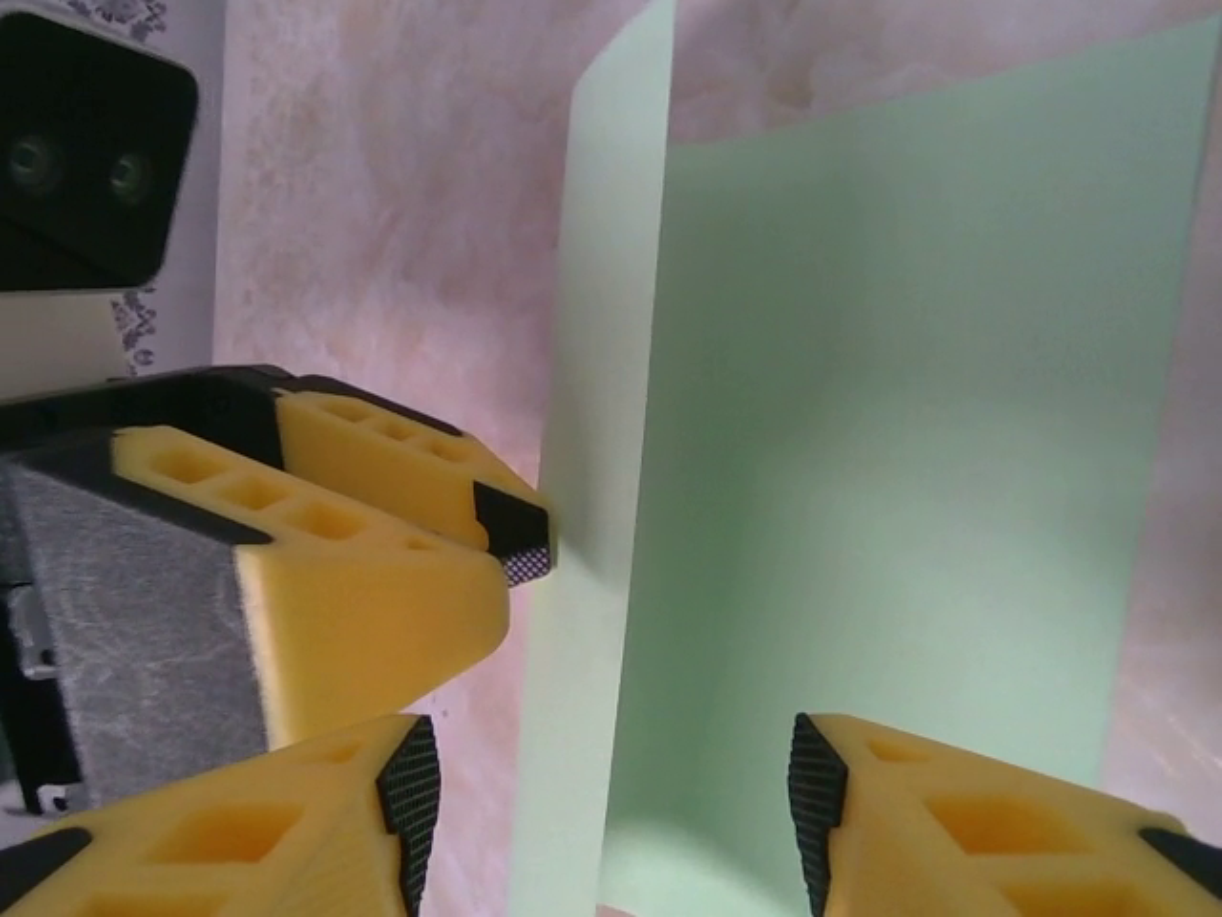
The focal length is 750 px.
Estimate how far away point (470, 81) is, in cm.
26.9
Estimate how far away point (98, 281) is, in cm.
13.6
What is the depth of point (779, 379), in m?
0.16
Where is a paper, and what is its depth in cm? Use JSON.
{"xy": [913, 314], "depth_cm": 13.8}
